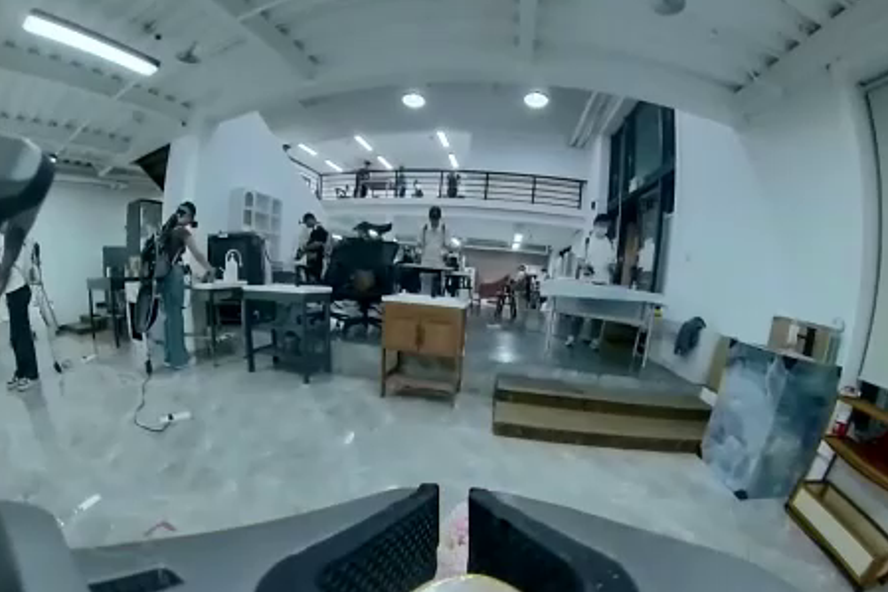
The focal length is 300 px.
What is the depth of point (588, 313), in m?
3.053
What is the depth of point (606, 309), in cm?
299.8
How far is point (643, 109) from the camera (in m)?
4.424
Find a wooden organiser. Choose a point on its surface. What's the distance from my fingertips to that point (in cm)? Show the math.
Where the fingertips would meet: pixel (435, 479), depth ≈ 10.7 cm
Wooden organiser: pixel (420, 325), depth ≈ 213.5 cm
Ahead = object depth − fingertip depth = 213.5 − 10.7 = 202.8 cm
Right of the fingertips ≈ -23.8 cm
Down from the fingertips ≈ -15.5 cm
Straight-line distance = √(ahead² + right² + down²) = √(202.8² + (-23.8)² + (-15.5)²) = 204.8 cm
